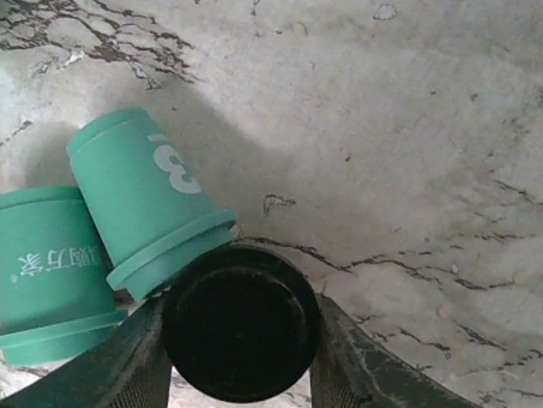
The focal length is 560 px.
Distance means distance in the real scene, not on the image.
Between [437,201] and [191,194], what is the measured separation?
0.072m

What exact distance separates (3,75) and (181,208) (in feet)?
0.236

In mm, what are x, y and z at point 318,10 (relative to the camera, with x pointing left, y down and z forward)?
(-13, -53, 157)

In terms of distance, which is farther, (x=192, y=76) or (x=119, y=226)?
(x=192, y=76)

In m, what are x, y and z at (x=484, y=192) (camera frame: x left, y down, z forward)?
(-0.060, -0.003, 0.160)

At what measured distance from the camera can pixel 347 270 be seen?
0.530ft

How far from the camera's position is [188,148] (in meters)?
0.159

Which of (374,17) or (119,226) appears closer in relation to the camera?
(119,226)

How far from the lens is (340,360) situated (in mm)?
97

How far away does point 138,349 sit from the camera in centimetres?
10.2

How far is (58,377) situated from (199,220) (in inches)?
2.05

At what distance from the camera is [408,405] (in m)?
0.076

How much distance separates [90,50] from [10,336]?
0.081 meters

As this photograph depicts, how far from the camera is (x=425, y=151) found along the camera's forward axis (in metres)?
0.159

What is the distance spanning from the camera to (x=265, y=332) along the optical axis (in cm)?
12.4

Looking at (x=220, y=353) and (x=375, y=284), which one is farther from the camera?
(x=375, y=284)

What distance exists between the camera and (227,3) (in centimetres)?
15.7

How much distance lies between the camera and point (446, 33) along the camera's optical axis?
0.157 metres

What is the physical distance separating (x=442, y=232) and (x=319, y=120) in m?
0.048

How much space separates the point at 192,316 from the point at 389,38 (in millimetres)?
93

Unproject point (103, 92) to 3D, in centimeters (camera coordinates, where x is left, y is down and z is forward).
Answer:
(4.8, -3.2, 15.8)
